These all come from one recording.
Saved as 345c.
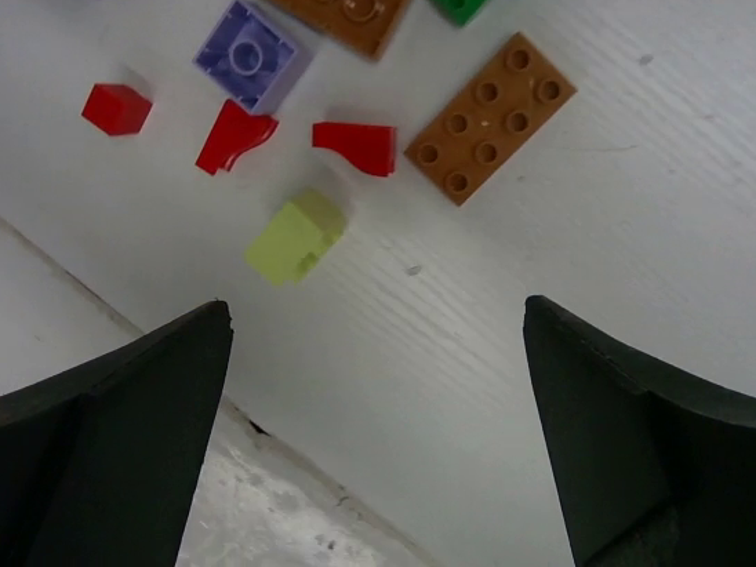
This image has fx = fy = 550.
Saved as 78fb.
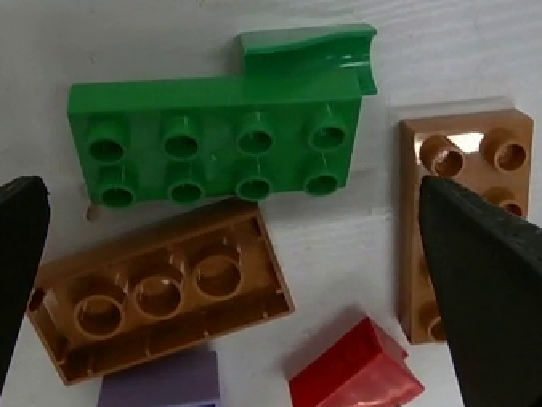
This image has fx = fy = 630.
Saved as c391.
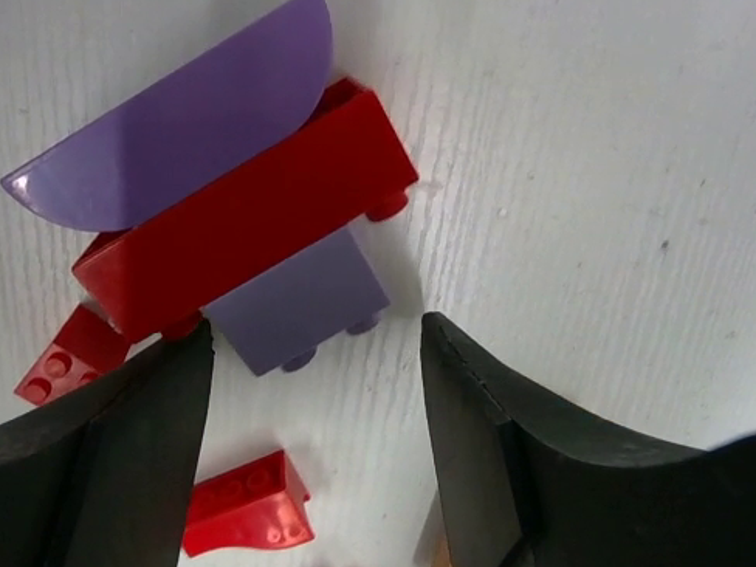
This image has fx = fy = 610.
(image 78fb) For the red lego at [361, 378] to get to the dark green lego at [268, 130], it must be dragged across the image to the left.
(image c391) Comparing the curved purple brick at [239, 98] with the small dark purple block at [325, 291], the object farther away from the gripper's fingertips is the curved purple brick.
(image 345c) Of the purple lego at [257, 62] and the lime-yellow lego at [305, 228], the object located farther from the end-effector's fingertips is the purple lego.
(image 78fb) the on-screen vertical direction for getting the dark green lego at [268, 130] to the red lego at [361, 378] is down
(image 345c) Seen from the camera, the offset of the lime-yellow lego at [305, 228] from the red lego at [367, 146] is 0.02 m left, 0.03 m down and 0.00 m back.
